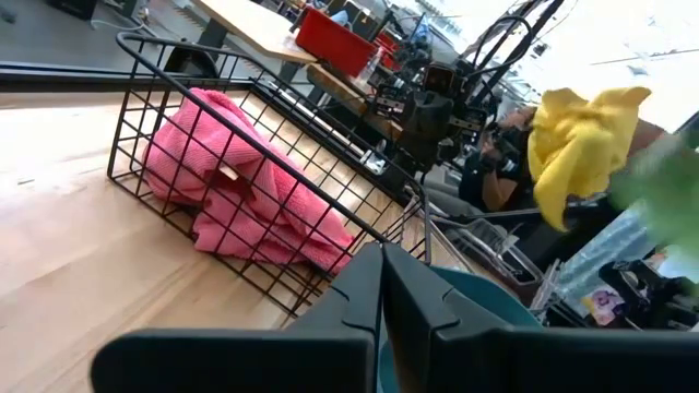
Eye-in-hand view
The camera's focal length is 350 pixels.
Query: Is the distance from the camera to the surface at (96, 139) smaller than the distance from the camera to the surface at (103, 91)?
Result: yes
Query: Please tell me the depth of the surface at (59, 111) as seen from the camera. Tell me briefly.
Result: Maybe 0.342 meters.
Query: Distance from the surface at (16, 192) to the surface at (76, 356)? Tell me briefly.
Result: Straight line: 0.137 meters.
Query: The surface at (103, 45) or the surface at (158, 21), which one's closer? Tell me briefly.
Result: The surface at (103, 45).
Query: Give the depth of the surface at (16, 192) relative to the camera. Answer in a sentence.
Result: I'd say 0.249 meters.
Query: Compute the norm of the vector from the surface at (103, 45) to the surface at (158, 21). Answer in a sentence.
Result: I'd say 1.274 meters.
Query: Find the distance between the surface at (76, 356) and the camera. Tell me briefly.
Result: About 0.195 meters from the camera.
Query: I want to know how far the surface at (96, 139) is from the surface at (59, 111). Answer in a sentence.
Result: That's roughly 0.045 meters.
